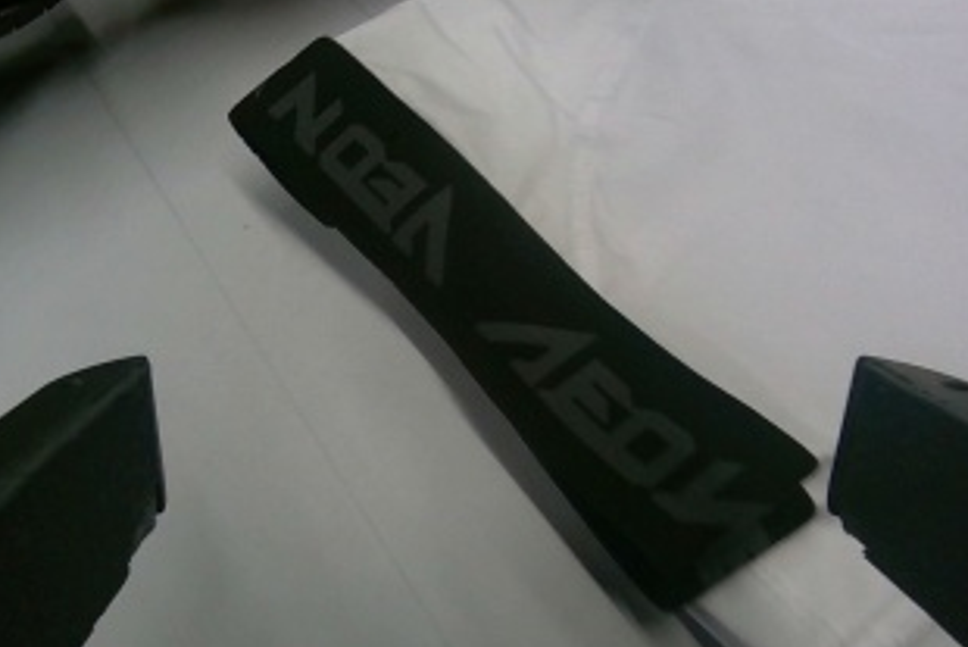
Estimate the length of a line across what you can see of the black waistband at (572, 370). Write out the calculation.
Physical span ≈ 16.2 cm
Endpoints: (275, 72), (756, 554)
Span in the image = √((756 − 275)² + (554 − 72)²) = 681 px
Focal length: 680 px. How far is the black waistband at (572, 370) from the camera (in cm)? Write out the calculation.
Distance = focal length × physical span ÷ span in the image = 680 × 16.2 ÷ 681 = 16.2 cm
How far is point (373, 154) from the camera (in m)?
0.173
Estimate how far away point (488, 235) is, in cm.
16.0
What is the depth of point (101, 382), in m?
0.081
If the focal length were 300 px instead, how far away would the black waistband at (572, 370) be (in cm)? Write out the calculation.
Distance = focal length × physical span ÷ span in the image = 300 × 16.2 ÷ 681 = 7.1 cm
